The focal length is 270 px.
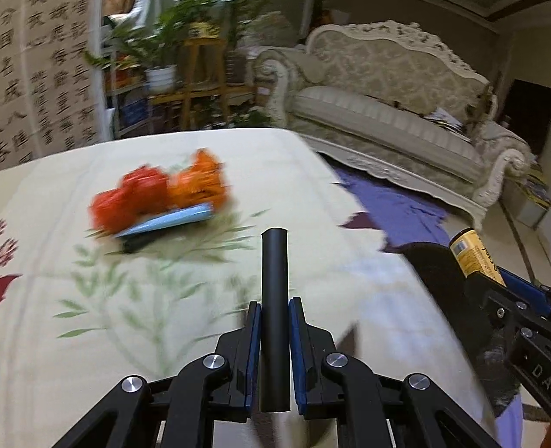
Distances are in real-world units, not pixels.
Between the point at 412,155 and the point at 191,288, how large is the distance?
1571mm

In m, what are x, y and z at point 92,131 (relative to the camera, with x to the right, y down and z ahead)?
(-0.789, -0.416, 0.916)

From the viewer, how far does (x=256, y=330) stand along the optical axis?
0.094 metres

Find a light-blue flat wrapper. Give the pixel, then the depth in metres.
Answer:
(170, 223), 0.201 metres

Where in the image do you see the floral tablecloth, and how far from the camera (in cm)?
[53, 299], 14.8 cm

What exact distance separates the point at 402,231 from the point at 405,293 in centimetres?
120.8

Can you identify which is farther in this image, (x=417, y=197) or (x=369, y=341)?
(x=417, y=197)

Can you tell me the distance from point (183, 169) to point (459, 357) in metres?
0.342

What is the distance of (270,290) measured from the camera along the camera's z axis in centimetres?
12.4

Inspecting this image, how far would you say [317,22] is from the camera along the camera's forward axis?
153.56 inches

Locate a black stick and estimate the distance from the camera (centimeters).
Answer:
[139,245], 20.3 centimeters

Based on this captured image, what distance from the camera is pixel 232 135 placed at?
40.0 cm

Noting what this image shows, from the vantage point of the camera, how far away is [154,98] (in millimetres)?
1084

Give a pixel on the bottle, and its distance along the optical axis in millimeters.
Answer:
[474,256], 140 millimeters

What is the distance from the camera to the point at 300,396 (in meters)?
0.064

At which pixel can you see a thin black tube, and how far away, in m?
(273, 299), 0.119 m

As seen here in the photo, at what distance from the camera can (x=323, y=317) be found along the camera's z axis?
176mm

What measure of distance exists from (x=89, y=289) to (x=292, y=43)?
13.726 ft

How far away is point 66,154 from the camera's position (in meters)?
0.324

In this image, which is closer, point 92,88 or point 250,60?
point 92,88

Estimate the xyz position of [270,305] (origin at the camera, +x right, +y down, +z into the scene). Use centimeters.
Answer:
(-0.2, 3.7, 11.7)
